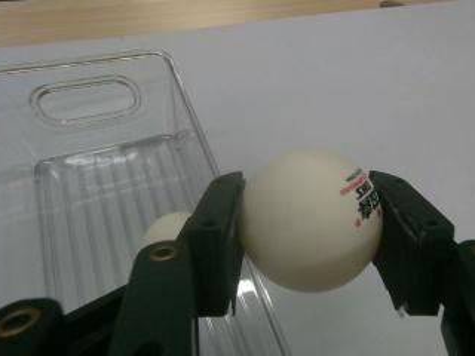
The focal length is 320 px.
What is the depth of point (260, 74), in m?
0.293
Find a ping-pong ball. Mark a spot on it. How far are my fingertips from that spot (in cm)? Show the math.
Where the fingertips would meet: at (302, 199), depth ≈ 11.4 cm
Ping-pong ball: at (310, 215), depth ≈ 6.9 cm
Ahead = object depth - fingertip depth = 6.9 - 11.4 = -4.5 cm
Right of the fingertips ≈ -0.2 cm
Down from the fingertips ≈ 0.1 cm
Straight-line distance = √(ahead² + right² + down²) = √((-4.5)² + (-0.2)² + 0.1²) = 4.5 cm
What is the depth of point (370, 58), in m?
0.335
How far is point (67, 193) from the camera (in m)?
0.206
